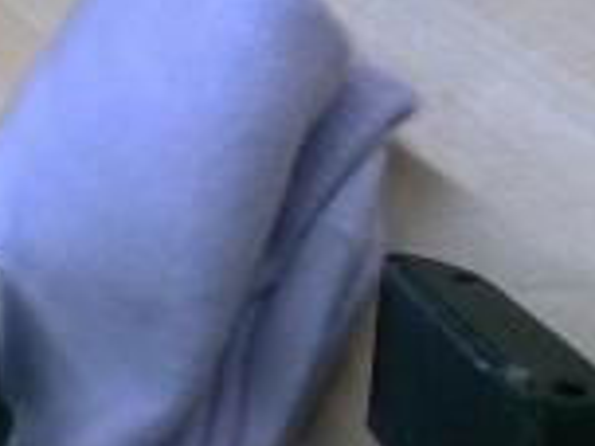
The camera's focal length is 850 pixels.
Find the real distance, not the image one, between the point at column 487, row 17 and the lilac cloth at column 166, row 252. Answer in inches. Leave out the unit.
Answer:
2.2
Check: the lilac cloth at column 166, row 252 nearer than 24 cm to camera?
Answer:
yes
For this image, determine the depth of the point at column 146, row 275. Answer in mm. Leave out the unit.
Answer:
105
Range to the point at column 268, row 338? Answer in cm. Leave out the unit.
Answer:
9.9
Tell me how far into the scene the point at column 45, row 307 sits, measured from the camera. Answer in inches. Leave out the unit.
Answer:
3.7
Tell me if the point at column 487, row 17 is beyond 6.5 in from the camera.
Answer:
no
